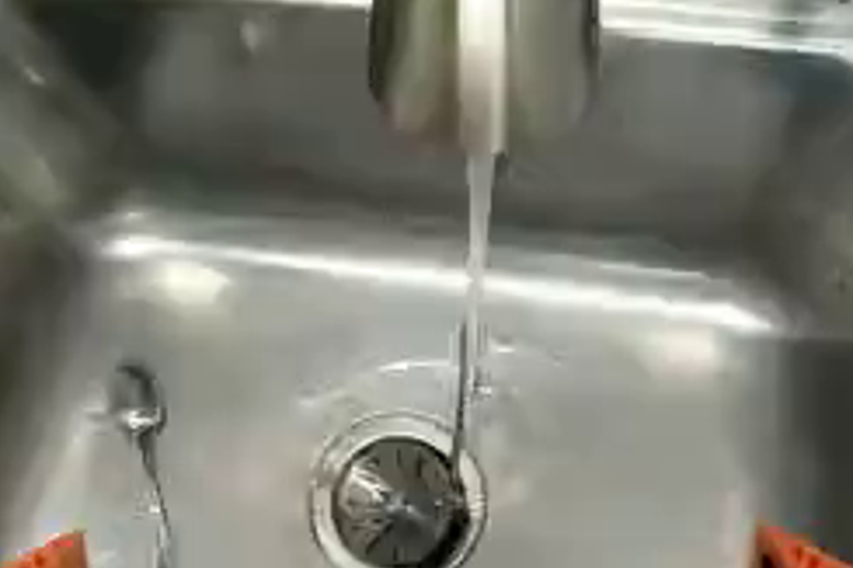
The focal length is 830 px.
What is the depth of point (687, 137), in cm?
43.8
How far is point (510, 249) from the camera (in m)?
0.552
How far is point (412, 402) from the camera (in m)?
0.554
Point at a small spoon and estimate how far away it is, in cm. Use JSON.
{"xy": [137, 395], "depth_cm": 55.5}
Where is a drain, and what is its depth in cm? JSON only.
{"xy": [391, 517], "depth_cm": 53.4}
